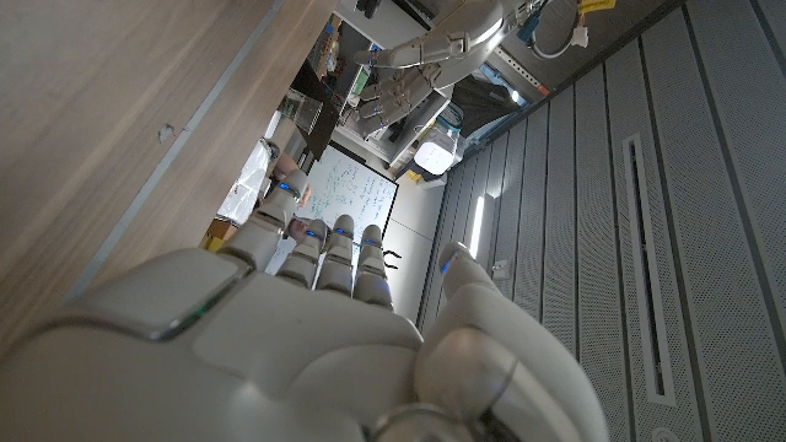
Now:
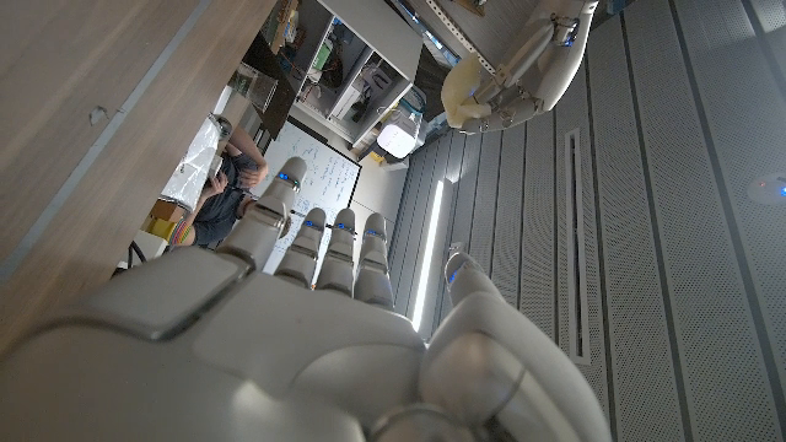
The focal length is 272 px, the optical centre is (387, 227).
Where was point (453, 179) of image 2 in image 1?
[495, 194]
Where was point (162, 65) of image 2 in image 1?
[223, 86]
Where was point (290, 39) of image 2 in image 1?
[331, 69]
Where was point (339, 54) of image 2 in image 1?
[376, 78]
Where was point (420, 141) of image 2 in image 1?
[458, 157]
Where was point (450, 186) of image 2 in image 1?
[491, 200]
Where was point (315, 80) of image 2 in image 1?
[353, 104]
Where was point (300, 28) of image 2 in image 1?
[340, 58]
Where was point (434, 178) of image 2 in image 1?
[473, 193]
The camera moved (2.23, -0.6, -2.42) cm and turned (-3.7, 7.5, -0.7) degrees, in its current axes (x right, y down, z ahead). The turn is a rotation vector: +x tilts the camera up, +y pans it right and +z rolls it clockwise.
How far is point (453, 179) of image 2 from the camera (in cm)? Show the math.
In image 1: (495, 194)
Lens distortion: small
Without the rotation = (495, 194) rotated by (3.7, -7.5, 0.7) degrees = (457, 179)
Shift in x = 457 - 453 = 4 px, too small to triangulate
Depth ≈ 244.8 cm
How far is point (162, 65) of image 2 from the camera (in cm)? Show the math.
In image 1: (223, 86)
Lens distortion: small, but non-square pixels can throw off triangulation
Depth ≈ 29.8 cm
